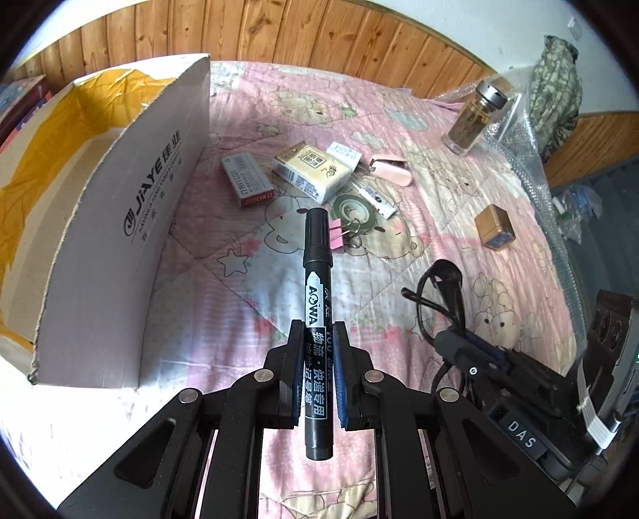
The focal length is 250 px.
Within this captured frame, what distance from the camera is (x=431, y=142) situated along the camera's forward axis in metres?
0.40

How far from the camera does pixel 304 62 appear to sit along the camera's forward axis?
1.478 feet

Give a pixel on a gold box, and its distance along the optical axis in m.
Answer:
[495,231], 0.269 m

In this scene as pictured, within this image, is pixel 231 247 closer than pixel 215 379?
No

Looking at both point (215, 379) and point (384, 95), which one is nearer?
point (215, 379)

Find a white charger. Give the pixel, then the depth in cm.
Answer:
(343,153), 28.1 cm

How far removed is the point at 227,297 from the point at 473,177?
46.6 cm

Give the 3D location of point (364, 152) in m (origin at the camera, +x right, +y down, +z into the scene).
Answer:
(0.068, -0.159, 0.319)

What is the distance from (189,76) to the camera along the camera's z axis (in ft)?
0.43

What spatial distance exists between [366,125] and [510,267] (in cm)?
32.4

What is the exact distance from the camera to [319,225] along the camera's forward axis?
137mm

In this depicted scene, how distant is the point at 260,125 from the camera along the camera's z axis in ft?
0.98

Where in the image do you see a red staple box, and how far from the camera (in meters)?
(248, 179), 0.230 meters

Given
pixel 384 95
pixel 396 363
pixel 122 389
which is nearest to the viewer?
pixel 122 389

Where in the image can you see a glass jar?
(475,116)

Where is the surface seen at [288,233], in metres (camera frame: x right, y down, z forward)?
(-0.026, -0.030, 0.227)

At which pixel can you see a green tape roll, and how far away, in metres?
(354, 210), 0.260 metres

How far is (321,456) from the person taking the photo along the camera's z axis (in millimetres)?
87

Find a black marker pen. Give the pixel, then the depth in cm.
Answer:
(317,263), 12.6 cm

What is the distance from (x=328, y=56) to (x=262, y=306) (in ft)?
1.95

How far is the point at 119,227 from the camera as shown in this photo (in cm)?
10.6

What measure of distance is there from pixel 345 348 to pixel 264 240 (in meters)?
0.15

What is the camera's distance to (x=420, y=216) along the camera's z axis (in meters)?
0.28
